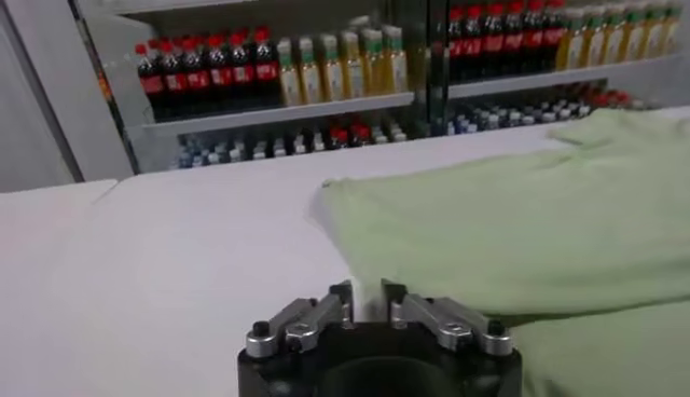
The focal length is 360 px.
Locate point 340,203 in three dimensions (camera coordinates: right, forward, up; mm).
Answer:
(-5, 367, 1)

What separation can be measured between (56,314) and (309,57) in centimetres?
103.2

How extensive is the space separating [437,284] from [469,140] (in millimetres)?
313

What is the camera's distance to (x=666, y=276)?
0.244 m

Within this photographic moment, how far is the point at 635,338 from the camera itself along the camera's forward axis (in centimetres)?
20.4

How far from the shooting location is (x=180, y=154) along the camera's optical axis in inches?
51.89

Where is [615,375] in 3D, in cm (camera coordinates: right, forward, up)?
(14.2, 18.5, -9.0)

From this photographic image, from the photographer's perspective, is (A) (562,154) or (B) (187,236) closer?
(B) (187,236)

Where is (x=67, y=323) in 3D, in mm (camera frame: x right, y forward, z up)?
(-204, 258, -87)

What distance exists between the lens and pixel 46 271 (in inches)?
12.55

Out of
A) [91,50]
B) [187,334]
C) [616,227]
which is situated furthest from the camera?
[91,50]

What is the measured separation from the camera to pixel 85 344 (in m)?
0.238

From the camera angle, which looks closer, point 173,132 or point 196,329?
point 196,329

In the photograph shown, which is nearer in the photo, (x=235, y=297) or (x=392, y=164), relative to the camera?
(x=235, y=297)

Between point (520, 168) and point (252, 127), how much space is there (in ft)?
3.848

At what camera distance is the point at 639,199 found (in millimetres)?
337

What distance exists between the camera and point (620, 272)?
0.826 ft

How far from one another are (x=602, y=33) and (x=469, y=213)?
130.1 cm

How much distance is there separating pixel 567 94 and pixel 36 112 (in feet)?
7.789

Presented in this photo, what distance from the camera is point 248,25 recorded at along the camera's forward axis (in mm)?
1318

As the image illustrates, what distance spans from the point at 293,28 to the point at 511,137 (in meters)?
1.114

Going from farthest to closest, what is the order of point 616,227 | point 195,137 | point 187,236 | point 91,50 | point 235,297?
point 195,137
point 91,50
point 187,236
point 616,227
point 235,297

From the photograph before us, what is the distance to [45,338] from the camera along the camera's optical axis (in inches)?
9.74
